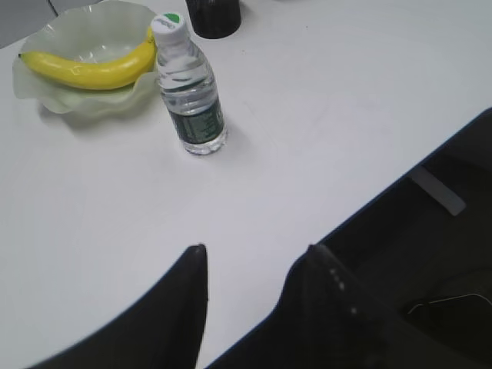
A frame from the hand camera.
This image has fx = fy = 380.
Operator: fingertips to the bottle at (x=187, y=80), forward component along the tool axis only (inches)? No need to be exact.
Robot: That'd be 11in.
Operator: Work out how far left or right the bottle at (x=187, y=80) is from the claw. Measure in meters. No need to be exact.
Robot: Something like 0.06m left.
